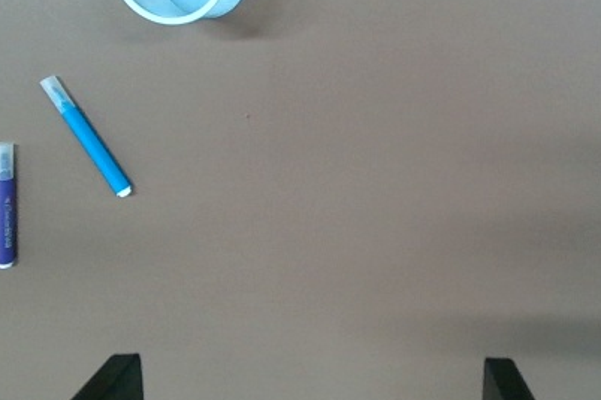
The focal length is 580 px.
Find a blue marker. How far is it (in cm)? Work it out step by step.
Position in the image: (82, 130)
Edges: (47, 78), (127, 194)
Apparent size = sqrt((127 - 47)**2 + (194 - 78)**2) = 141 px
True size ~ 13.2 cm
Distance = focal length * true size / apparent size = 580 * 13.2 / 141 = 54.3 cm
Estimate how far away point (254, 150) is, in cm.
56.2
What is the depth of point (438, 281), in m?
0.594
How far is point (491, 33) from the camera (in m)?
0.533
